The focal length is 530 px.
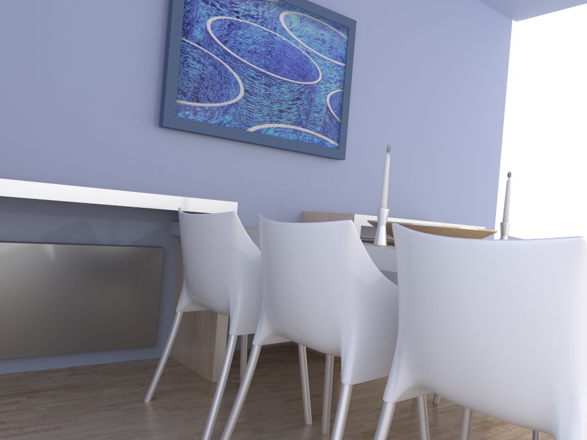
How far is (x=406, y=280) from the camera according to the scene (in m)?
1.19

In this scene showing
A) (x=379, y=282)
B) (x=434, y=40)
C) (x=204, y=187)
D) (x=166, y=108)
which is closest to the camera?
(x=379, y=282)

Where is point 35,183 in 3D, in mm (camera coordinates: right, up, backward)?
(-946, 133, -1942)

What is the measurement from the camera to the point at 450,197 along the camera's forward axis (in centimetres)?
422

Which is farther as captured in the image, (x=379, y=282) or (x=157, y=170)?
(x=157, y=170)

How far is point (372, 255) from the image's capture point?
1613 millimetres

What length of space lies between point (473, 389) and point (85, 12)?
233cm

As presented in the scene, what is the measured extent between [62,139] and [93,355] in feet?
3.41

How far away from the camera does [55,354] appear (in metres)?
2.37

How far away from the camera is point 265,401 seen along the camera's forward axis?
88.2 inches

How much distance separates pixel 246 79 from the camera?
115 inches

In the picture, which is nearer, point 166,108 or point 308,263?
point 308,263

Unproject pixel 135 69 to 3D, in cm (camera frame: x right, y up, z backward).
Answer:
(-78, 75, -261)

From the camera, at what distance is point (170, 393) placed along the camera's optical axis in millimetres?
2243

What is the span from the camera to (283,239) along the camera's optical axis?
58.5 inches

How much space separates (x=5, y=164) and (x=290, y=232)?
59.6 inches

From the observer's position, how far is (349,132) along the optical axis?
138 inches

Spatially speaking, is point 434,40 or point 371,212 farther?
point 434,40

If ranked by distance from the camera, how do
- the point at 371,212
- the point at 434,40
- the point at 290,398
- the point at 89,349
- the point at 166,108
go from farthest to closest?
1. the point at 434,40
2. the point at 371,212
3. the point at 166,108
4. the point at 89,349
5. the point at 290,398

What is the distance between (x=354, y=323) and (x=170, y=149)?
170 cm

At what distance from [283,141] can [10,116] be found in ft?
4.65

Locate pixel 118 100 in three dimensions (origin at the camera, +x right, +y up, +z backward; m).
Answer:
(-0.85, 0.58, -2.57)

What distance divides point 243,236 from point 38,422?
968mm
